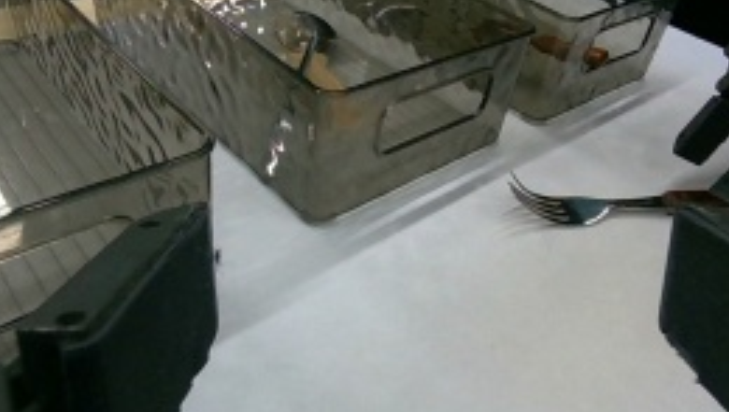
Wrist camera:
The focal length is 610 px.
Estimate the camera's range to pixel (290, 320).
=> About 259 mm.
Estimate the camera's range to pixel (604, 214).
=> About 337 mm.
Estimate the camera's range to pixel (593, 348).
=> About 265 mm.
